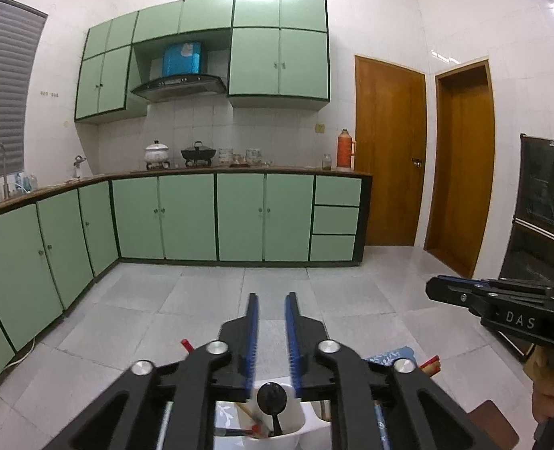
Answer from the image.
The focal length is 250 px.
Pixel (x=325, y=29) appears at a camera distance of 152 centimetres.
A straight line from pixel (x=288, y=96) to pixel (x=366, y=313) would be 162 centimetres long.
Pixel (x=356, y=123) sits deeper in the scene than pixel (x=116, y=388), by 214 centimetres.
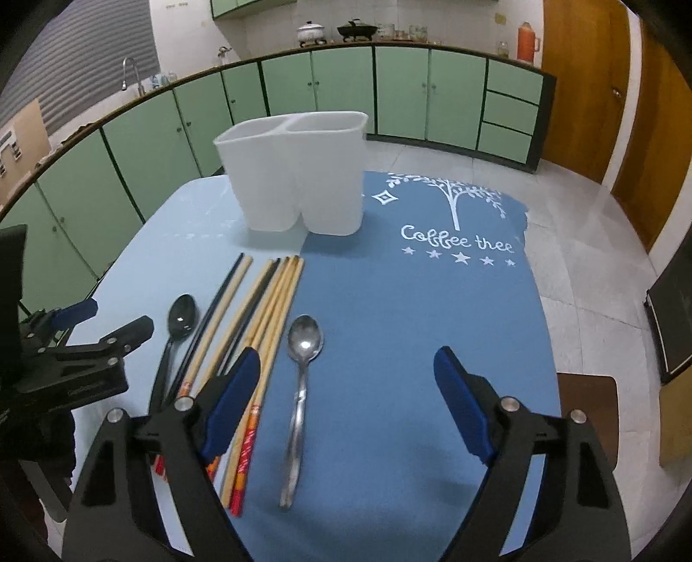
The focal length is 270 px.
Pixel (x=391, y=445) appears at a camera distance of 16 centimetres.
A straight line from pixel (x=189, y=331) to pixel (x=510, y=90) would be 190 centimetres long.
Pixel (x=395, y=149) sits deeper in the scene than pixel (x=510, y=90), by 56 centimetres.
